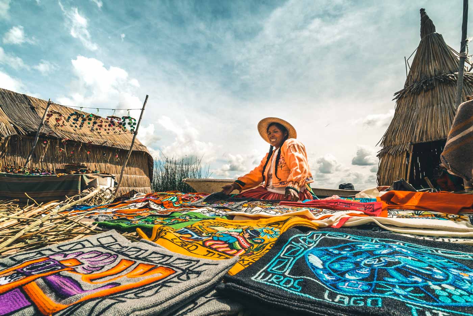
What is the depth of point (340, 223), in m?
1.563
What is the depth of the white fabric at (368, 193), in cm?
363.9
